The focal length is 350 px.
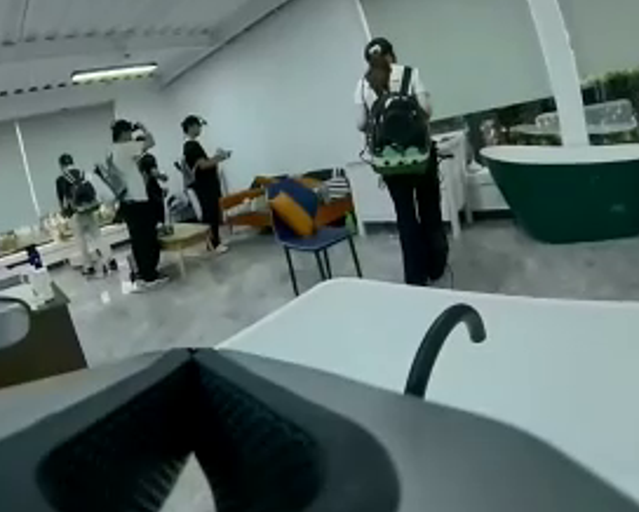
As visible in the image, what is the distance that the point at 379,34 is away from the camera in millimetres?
3123

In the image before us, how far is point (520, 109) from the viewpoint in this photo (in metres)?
2.847

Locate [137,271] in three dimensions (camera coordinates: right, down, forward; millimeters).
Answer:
(-1754, 211, 3226)

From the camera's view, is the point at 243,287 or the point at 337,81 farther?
the point at 337,81

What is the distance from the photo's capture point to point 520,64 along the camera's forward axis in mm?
2649

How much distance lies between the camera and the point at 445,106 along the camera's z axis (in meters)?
3.175

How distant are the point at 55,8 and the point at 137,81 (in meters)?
1.912

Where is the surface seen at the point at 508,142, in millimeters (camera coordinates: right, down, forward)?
(1697, -906, 3044)

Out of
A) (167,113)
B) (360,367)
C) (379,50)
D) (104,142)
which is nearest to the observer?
(360,367)

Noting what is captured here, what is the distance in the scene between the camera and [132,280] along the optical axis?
3206 millimetres

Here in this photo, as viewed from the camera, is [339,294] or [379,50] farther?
[379,50]

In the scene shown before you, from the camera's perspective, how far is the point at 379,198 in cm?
321.9

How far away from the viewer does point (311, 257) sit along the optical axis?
126.08 inches

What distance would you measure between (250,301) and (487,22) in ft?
9.675

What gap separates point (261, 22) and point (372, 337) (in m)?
3.897

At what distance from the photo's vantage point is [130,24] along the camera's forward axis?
2771mm

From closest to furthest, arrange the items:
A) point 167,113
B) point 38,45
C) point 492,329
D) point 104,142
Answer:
1. point 492,329
2. point 38,45
3. point 104,142
4. point 167,113

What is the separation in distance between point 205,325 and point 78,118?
3427mm

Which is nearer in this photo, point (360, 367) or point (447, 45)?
point (360, 367)

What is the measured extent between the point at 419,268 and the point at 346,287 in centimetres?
113.0

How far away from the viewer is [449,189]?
2.875 m

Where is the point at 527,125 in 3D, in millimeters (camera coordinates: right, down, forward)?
(1814, -994, 2884)

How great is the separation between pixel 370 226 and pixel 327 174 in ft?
2.839
